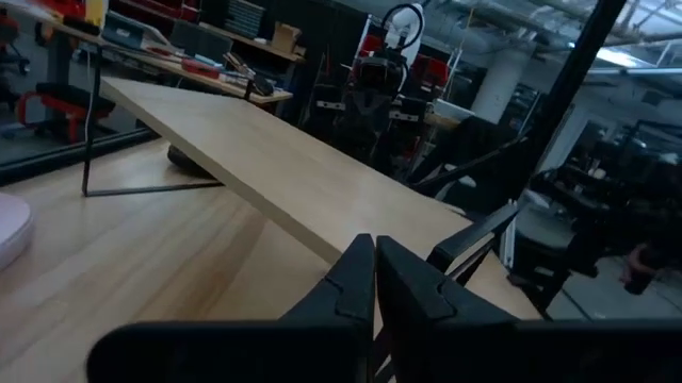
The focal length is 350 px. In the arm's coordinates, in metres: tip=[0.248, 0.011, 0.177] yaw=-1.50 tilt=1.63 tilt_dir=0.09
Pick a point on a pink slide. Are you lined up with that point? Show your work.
Pink slide: at (19, 206)
Spot straight below the gripper: below the image
Gap right in the image ≈ -0.270 m
Gap up in the image ≈ 0.200 m
Image right, in the arm's axes = (cos(yaw), sin(yaw)) = (cos(-1.50), sin(-1.50)) = (0.071, -0.997)
Image up, in the arm's axes = (-sin(yaw), cos(yaw)) = (0.997, 0.071)
Move = gap right × image right + gap up × image up = -0.270 × (0.071, -0.997) + 0.200 × (0.997, 0.071) = (0.180, 0.283) m
Goal = tip + move = (0.248, 0.011) + (0.180, 0.283) = (0.428, 0.294) m
Distance to move = √(0.180² + 0.283²) = 0.335 m
Lined up (within 0.02 m)? 0.335 ≥ 0.02, so no
